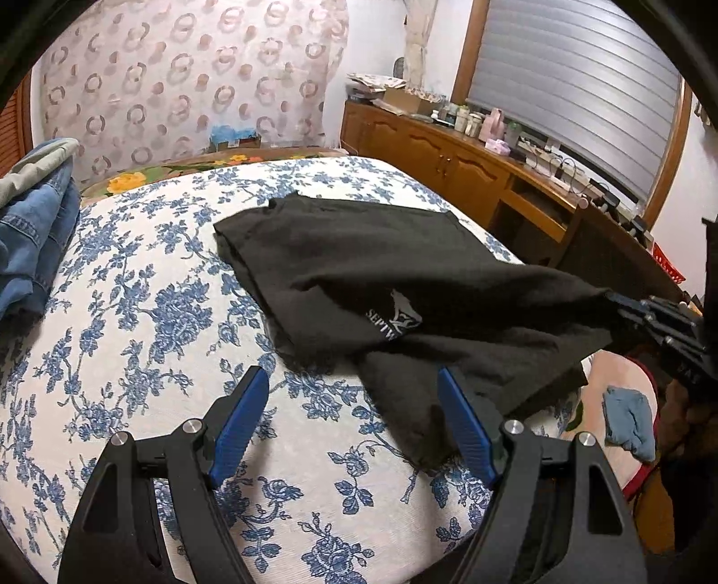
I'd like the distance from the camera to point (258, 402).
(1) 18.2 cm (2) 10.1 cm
(2)
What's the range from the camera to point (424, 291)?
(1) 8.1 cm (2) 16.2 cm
(2)
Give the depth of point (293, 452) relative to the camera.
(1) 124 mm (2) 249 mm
(1)
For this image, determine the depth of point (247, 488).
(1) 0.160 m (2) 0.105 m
(2)
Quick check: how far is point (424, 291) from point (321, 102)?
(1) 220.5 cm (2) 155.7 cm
(1)
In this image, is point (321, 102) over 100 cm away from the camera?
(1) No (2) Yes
(2)
